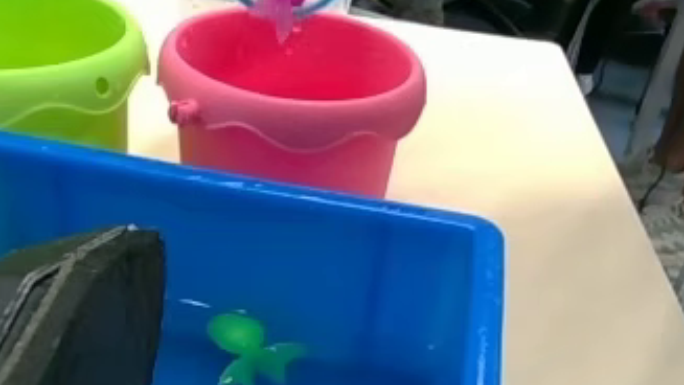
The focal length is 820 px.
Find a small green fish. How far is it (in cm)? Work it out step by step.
Pixel: (233, 331)
Endpoints: (211, 340), (285, 380)
Size in pixels = √((285 − 211)² + (380 − 340)²) = 84 px
True size ≈ 3.1 cm
Depth = focal length × true size ÷ size in pixels = 820 × 3.1 ÷ 84 = 30.3 cm
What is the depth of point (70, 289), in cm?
7.1
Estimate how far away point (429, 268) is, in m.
0.284
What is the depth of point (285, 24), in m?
0.375
